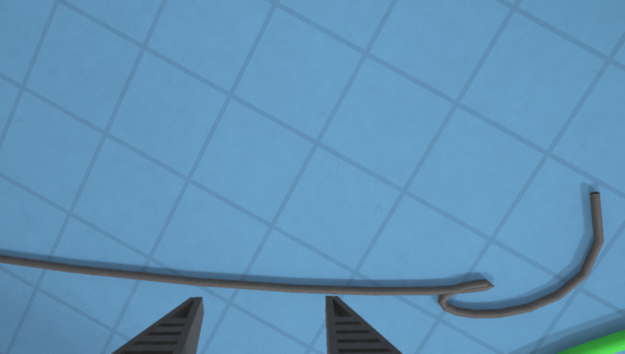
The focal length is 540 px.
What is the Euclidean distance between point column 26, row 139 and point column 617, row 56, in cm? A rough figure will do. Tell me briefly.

About 24 centimetres, straight-line.

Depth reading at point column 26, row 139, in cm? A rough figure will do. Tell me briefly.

Approximately 23 centimetres.

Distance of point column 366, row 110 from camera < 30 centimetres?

Yes.

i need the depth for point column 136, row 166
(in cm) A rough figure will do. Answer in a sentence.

That's 23 centimetres.

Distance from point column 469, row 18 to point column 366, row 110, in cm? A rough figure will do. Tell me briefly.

5 centimetres

